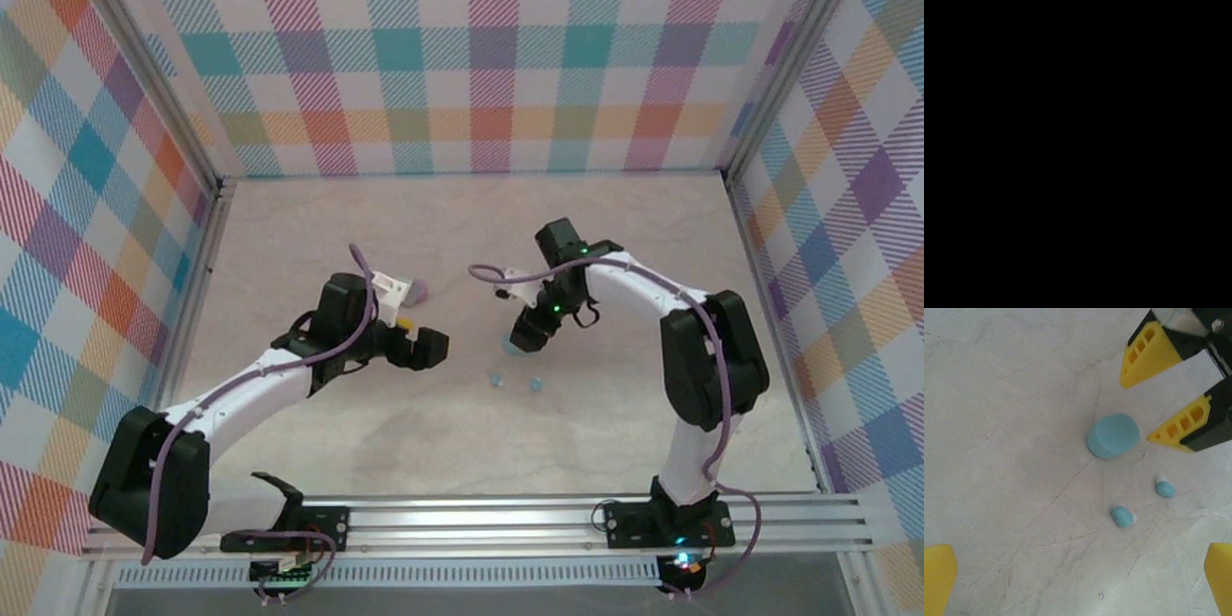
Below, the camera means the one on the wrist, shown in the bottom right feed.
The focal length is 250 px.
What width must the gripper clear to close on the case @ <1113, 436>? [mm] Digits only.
41
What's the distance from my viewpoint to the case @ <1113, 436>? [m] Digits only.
0.255
